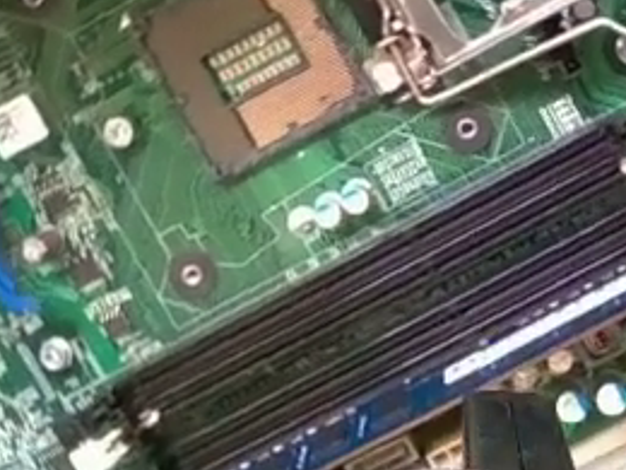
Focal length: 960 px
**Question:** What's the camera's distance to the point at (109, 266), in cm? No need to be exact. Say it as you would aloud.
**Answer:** Twenty-four centimetres.

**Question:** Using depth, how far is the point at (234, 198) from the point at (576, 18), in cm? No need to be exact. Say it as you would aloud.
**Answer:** Nine centimetres.

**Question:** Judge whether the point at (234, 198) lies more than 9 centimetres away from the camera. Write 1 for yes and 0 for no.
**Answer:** 1

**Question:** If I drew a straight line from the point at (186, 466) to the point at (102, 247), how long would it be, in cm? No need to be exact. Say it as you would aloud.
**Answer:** Six centimetres.

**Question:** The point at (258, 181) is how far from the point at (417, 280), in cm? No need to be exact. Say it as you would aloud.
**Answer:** Four centimetres.

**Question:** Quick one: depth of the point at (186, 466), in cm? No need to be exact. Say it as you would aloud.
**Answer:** Twenty-four centimetres.

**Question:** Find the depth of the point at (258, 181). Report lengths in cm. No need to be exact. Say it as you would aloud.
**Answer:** Twenty-three centimetres.

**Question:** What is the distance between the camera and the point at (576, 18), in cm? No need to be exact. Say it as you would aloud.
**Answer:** Twenty centimetres.

